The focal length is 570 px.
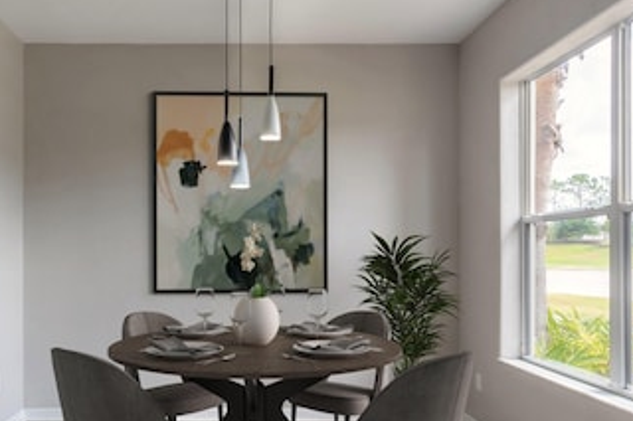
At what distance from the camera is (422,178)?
4.61m

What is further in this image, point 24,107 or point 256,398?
point 24,107

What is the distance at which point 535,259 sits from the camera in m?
3.85

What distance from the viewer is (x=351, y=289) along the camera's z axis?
4.46 m

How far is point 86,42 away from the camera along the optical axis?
4.31 meters

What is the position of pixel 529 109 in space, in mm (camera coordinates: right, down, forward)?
(1359, -643, 3983)

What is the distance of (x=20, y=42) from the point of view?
13.8 feet

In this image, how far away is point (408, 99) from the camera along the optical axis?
4646 millimetres

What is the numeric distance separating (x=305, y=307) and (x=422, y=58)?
2.14m

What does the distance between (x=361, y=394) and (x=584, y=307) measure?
1289 millimetres

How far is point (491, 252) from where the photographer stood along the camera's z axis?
4.07 m

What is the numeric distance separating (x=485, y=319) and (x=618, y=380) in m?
1.30

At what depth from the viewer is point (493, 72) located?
4.10 metres

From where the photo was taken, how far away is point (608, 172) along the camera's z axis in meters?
3.05

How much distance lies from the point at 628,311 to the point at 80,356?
247 centimetres

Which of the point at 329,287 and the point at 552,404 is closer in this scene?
the point at 552,404

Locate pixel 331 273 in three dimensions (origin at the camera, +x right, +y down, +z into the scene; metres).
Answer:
(0.10, 0.50, 4.44)

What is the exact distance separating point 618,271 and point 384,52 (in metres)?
2.49

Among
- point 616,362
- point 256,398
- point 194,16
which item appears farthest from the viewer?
point 194,16

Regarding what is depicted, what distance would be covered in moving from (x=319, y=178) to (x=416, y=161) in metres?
0.78

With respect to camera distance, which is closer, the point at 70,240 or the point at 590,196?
the point at 590,196

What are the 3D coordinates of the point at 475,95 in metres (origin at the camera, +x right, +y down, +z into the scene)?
(1.13, -0.82, 4.39)

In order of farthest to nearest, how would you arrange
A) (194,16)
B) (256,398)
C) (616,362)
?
1. (194,16)
2. (616,362)
3. (256,398)
